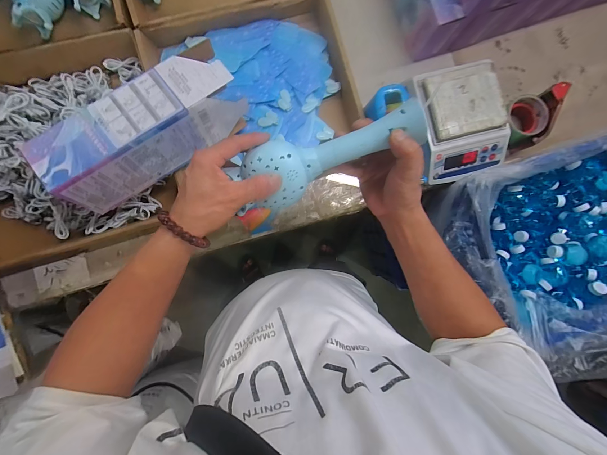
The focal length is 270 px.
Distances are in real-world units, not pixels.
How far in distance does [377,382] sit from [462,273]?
0.607ft

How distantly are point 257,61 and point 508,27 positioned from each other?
22.47 inches

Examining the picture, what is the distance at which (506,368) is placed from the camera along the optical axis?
0.253 m

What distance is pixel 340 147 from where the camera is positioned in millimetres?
299

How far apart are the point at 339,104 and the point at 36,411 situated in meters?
0.644

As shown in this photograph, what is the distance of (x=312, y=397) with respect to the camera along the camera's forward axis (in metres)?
0.231

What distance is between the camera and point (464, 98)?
20.91 inches

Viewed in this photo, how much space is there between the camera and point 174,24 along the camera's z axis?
1.730 ft

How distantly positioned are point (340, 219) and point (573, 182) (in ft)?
2.610

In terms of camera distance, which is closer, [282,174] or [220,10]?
[282,174]

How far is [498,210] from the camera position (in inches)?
26.03

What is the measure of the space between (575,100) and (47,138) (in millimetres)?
1068

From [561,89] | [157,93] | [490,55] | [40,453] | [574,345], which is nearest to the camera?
[40,453]

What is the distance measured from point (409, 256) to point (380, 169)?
116mm

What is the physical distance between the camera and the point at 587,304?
1.921ft

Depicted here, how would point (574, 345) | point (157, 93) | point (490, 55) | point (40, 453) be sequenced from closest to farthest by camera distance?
1. point (40, 453)
2. point (157, 93)
3. point (574, 345)
4. point (490, 55)

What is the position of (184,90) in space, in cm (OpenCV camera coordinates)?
(-17.8, -20.6, 40.4)

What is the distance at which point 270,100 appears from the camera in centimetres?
54.0

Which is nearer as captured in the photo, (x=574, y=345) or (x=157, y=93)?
(x=157, y=93)

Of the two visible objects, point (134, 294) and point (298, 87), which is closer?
point (134, 294)

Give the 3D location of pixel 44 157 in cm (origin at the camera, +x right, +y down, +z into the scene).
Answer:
(-35.4, -9.6, 36.7)

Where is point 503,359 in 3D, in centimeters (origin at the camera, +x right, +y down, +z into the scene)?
(19.9, 13.1, 26.8)

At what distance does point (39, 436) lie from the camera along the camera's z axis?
212mm
